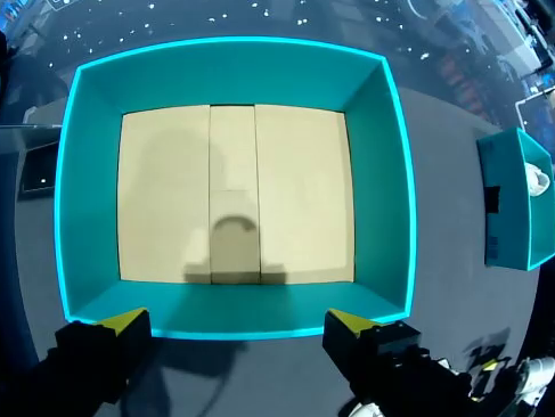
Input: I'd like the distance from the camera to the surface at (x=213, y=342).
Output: About 31.5 cm
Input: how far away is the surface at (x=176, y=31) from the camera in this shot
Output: About 33.7 cm
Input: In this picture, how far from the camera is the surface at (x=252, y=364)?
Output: About 32.1 cm
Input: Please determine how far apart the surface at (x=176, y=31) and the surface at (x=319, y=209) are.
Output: About 41.9 cm
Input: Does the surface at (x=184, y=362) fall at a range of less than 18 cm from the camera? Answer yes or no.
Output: No
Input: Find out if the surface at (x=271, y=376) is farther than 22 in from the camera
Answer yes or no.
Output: No
